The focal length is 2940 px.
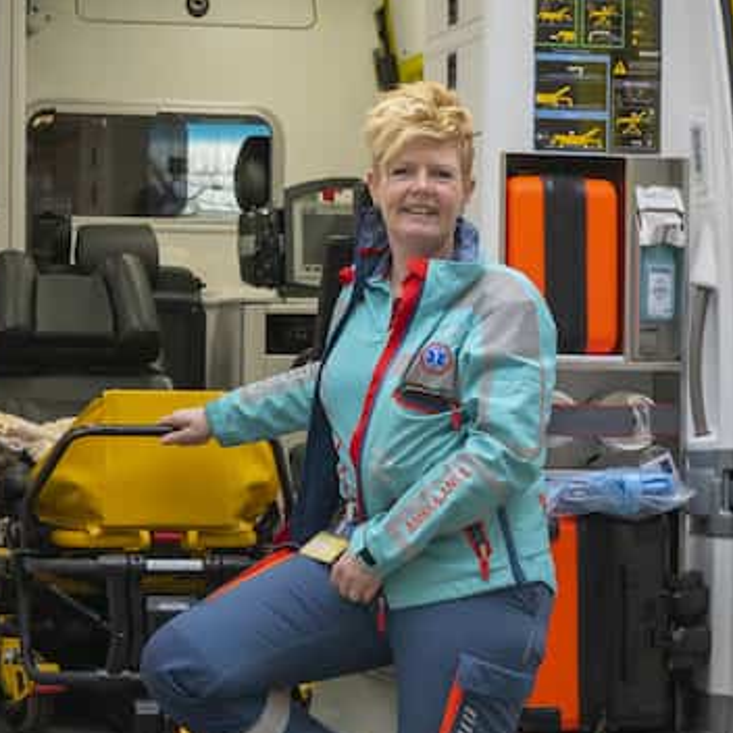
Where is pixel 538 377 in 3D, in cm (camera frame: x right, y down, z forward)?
(31, 2, 533)

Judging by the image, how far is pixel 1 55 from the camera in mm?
10107

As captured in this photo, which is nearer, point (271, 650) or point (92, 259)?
point (271, 650)

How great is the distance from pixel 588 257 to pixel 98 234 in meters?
4.00

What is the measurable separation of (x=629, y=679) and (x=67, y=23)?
17.5 feet

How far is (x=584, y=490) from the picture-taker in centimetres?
612

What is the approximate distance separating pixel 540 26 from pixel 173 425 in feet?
4.04

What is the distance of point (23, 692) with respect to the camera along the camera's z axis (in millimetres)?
6339

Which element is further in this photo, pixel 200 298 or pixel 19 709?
pixel 200 298

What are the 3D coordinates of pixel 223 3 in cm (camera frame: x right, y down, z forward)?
(-53, -134, 1088)

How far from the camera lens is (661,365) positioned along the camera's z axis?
20.9 ft

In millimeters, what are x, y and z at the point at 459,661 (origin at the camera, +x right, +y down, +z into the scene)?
(166, 528, 5253)

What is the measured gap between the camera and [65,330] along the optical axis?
8.40 metres

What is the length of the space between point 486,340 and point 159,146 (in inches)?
225

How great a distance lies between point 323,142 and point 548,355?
5.55 m

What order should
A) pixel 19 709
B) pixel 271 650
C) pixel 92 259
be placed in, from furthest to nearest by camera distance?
pixel 92 259 → pixel 19 709 → pixel 271 650

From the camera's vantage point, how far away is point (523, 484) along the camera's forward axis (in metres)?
5.26

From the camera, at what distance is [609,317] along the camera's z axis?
253 inches

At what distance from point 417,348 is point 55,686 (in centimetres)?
131

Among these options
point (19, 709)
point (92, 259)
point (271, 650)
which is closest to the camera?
point (271, 650)

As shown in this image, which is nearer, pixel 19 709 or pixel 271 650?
pixel 271 650

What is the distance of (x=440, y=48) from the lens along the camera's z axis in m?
6.99

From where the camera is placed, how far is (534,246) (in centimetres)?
639
